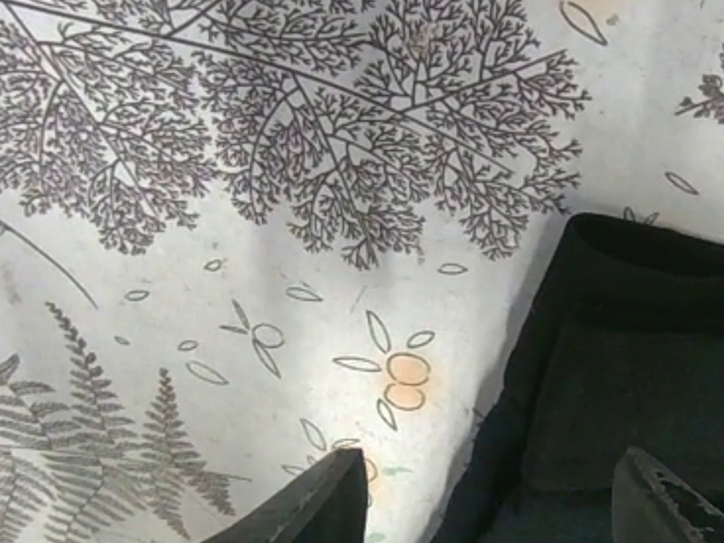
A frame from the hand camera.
Input: What distance is the surface at (660, 46) from the camera at? In centimeters, please. Roughly is fine. Digits only.
Output: 14
Input: What distance is the surface at (461, 46) from the camera at? In centimeters, please. Roughly is fine. Digits only.
Output: 15
Input: What distance is the surface at (610, 136) from the camera at? In centimeters, please. Roughly is fine. Digits only.
Output: 15
